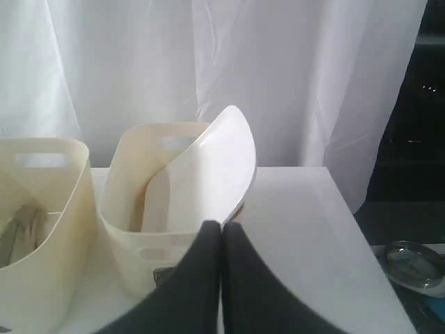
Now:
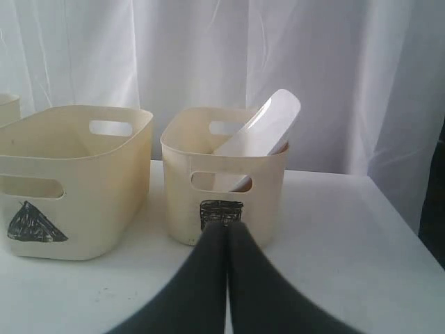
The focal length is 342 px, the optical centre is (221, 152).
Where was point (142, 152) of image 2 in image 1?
[84, 201]
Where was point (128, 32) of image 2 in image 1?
[45, 29]
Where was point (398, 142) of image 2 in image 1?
[353, 128]
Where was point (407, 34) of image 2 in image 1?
[365, 23]
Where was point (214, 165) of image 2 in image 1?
[163, 242]
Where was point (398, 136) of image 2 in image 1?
[353, 123]
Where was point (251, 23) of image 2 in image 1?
[192, 13]
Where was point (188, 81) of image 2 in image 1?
[128, 80]
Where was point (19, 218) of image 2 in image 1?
out of view
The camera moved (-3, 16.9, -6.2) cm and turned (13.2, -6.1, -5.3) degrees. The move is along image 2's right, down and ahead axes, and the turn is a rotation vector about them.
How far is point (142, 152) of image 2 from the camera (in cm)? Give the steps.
In image 1: (84, 201)
Lens distortion: small
Corrected for the turn = (84, 201) rotated by (-13.2, 6.1, 5.3) degrees = (111, 270)
Shift in y = 270 - 152 = 118 px
Pixels from centre = 270 - 152 = 118 px
Depth = (focal length · move down - pixels from centre · move ahead) / shift = (342 · 16.9 - 118 · (-6.2)) / 118 = (5779.8 - (-731.6)) / 118 = 6511.4 / 118 = 55.2 cm
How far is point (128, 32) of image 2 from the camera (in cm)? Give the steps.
In image 1: (45, 29)
Lens distortion: small
Corrected for the turn = (45, 29) rotated by (-13.2, 6.1, 5.3) degrees = (104, 104)
Shift in y = 104 - 32 = 72 px
Pixels from centre = 104 - 152 = -48 px
Depth = (focal length · move down - pixels from centre · move ahead) / shift = (342 · 16.9 - (-48) · (-6.2)) / 72 = (5779.8 - 297.6) / 72 = 5482.2 / 72 = 76.1 cm
